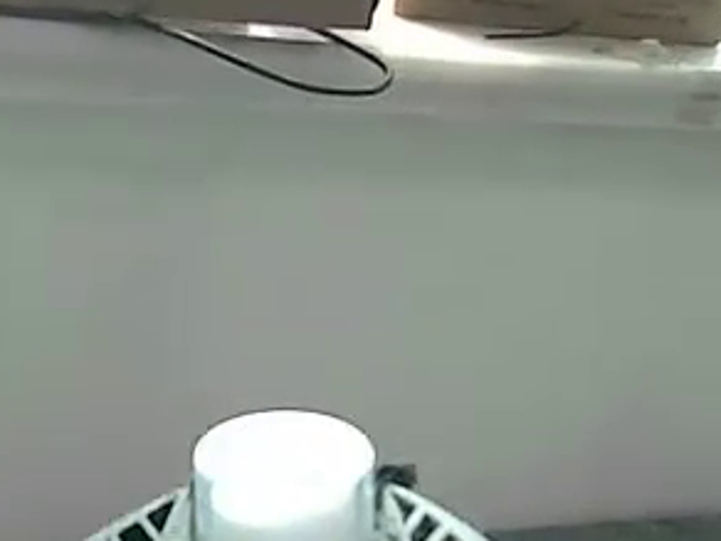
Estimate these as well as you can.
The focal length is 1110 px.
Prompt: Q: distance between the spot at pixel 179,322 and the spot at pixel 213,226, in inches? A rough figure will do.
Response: I'd say 2 in.

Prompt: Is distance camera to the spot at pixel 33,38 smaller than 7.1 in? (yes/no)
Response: no

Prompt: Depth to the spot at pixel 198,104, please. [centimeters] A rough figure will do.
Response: The depth is 43 cm.

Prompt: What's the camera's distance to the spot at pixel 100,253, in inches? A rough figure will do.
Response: Estimated at 18 in.

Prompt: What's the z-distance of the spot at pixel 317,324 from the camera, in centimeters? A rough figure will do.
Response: 53 cm or so.

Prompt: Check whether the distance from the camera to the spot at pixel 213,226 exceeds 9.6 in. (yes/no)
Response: yes

